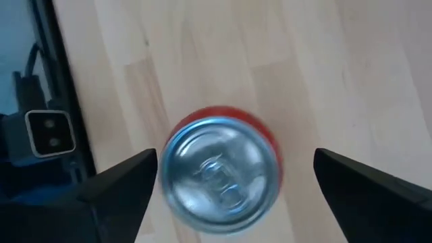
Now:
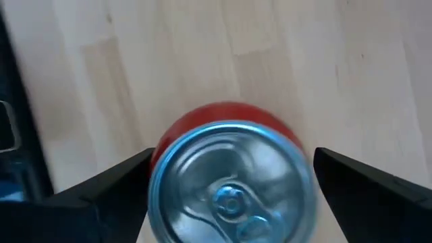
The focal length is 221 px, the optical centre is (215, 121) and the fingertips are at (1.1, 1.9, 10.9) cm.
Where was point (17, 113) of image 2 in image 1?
[73, 121]
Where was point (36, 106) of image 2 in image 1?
[87, 116]
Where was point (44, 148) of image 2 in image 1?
[92, 149]
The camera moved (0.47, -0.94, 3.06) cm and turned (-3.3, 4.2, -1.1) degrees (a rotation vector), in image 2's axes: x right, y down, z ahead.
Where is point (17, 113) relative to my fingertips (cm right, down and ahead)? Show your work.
Match in image 1: (73, 121)
Lens distortion: small
Corrected for the turn = (73, 121) rotated by (3.3, -4.2, 1.1) degrees = (49, 105)
Parallax in x = 49 - 17 = 32 px
Pixels from centre = 49 - 215 = -166 px
Depth = (focal length * move right - pixels from centre * move ahead) / parallax = (221 * 0.47 - (-166) * 3.06) / 32 = (103.87 - (-507.96)) / 32 = 611.83 / 32 = 19.1 cm
Right of the camera ≈ -17.4 cm
Down from the camera ≈ -0.8 cm
Offset = (right, down, depth) - fingertips = (-17.4, -0.8, 19.1) - (1.1, 1.9, 10.9) = (-18.5, -2.7, 8.2) cm
If I closed now, would that point be between the fingertips? no
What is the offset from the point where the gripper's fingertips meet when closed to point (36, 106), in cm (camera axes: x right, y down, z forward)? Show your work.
Match in image 1: (87, 116)
Lens distortion: small
Corrected for the turn = (87, 116) rotated by (3.3, -4.2, 1.1) degrees = (64, 100)
Parallax in x = 64 - 36 = 28 px
Pixels from centre = 64 - 215 = -151 px
Depth = (focal length * move right - pixels from centre * move ahead) / parallax = (221 * 0.47 - (-151) * 3.06) / 28 = (103.87 - (-462.06)) / 28 = 565.93 / 28 = 20.2 cm
Right of the camera ≈ -16.6 cm
Down from the camera ≈ -1.4 cm
Offset = (right, down, depth) - fingertips = (-16.6, -1.4, 20.2) - (1.1, 1.9, 10.9) = (-17.7, -3.3, 9.3) cm
If I closed now, would that point be between the fingertips? no
